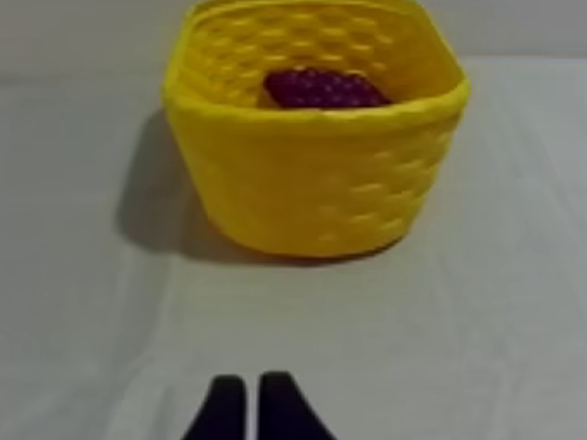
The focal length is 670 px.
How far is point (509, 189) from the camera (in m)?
0.48
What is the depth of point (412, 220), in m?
0.44
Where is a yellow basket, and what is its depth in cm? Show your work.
Pixel: (321, 161)
Endpoints: (168, 122), (459, 122)
Apparent size = 459 - 168 = 291 px
Physical size ≈ 17.4 cm
Distance = focal length * physical size / apparent size = 670 * 17.4 / 291 = 40.1 cm
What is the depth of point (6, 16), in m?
0.69
